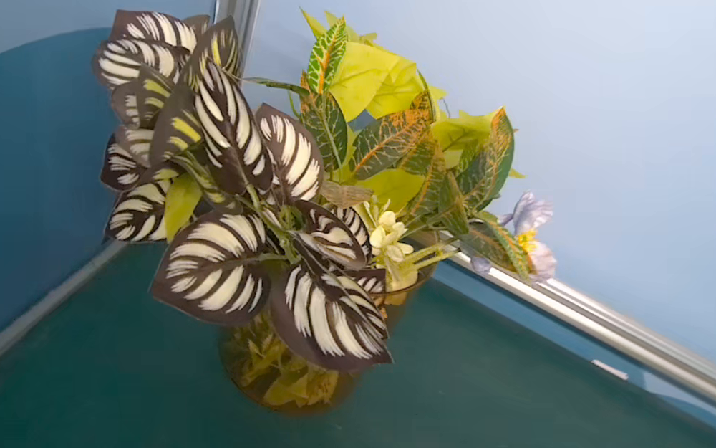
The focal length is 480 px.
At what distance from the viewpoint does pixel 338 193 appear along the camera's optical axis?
0.980 feet

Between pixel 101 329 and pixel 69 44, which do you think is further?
pixel 101 329

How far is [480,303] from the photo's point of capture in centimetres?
55.5

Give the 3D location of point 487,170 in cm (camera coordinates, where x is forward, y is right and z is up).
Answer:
(30.1, 8.5, 3.3)

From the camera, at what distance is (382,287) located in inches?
10.24

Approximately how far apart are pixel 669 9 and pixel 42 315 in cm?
57.7

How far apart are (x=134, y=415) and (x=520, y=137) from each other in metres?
0.412

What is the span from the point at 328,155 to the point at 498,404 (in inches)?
11.80

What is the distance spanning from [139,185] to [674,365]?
1.922 feet

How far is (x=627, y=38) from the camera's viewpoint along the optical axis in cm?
41.1

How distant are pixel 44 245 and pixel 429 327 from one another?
34.7 centimetres

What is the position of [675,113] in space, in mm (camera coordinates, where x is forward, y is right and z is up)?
(431, 312, 101)

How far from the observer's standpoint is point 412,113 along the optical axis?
0.321 meters

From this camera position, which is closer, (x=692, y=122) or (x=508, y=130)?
(x=508, y=130)

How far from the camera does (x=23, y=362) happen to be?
0.388 meters

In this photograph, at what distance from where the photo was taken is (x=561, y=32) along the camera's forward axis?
0.427 meters

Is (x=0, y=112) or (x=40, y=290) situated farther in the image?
(x=40, y=290)

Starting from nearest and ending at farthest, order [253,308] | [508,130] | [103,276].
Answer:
[253,308] < [508,130] < [103,276]

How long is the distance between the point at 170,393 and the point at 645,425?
0.477m

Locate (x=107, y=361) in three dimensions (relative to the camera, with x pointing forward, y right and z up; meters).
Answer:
(0.401, -0.187, -0.094)

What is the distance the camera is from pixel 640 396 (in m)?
0.538

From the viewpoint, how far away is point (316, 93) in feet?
1.033

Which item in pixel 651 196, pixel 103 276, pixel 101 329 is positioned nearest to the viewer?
pixel 101 329
